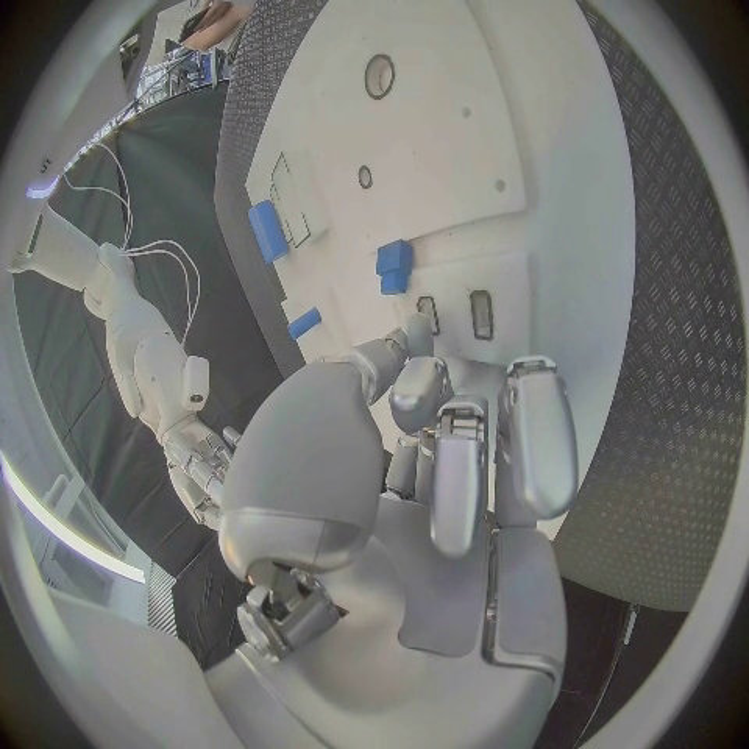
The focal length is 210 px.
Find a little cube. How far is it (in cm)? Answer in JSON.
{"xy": [394, 262], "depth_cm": 12.4}
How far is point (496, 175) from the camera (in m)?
0.067
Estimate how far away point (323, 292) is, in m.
0.220
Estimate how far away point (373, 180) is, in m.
0.112
